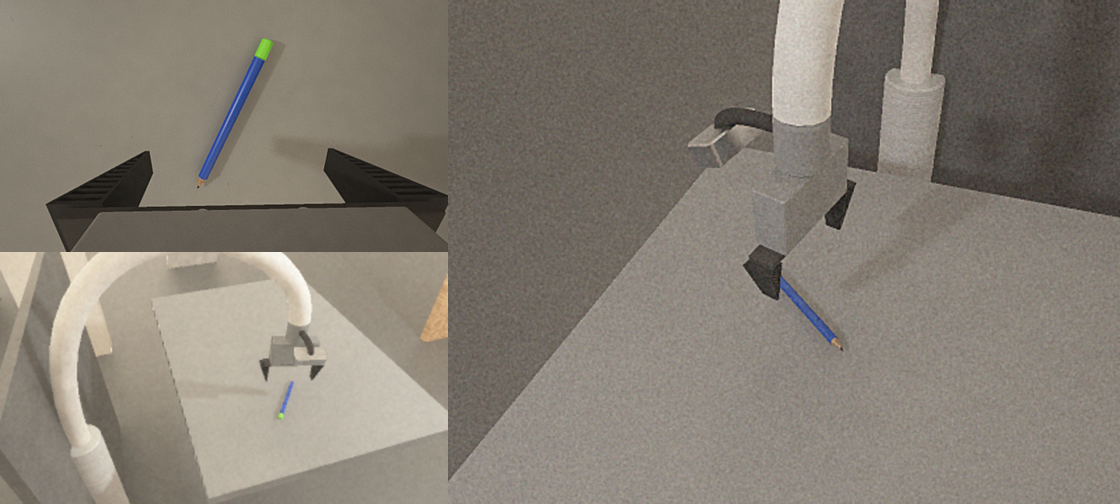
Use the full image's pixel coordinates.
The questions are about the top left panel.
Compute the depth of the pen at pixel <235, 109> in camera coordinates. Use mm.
I'd say 167 millimeters.
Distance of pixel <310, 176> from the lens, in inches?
The camera is 8.1 inches from pixel <310, 176>.
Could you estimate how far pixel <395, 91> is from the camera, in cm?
I'd estimate 17.9 centimeters.
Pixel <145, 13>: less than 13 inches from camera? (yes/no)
Yes
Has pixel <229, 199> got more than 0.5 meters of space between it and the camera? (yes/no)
No
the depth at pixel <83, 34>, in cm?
Maybe 14.9 centimeters.
